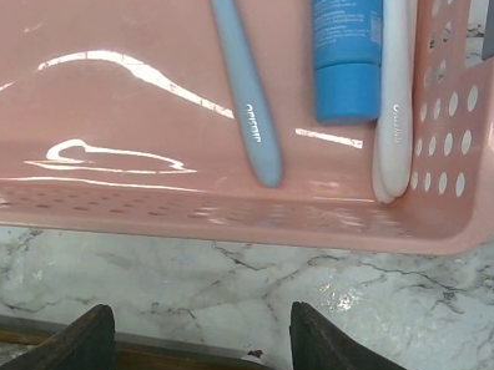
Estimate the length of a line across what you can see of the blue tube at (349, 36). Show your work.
Real size ≈ 2.9 cm
Edges: (312, 36), (381, 36)
Size in the image = 381 − 312 = 69 px
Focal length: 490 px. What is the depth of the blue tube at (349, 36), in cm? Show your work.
Distance = focal length × real size / size in the image = 490 × 2.9 / 69 = 20.6 cm
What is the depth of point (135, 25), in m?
0.239
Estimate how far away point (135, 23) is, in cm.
23.9
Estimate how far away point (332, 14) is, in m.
0.205
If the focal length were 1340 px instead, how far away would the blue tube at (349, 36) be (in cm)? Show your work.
Distance = focal length × real size / size in the image = 1340 × 2.9 / 69 = 56.3 cm
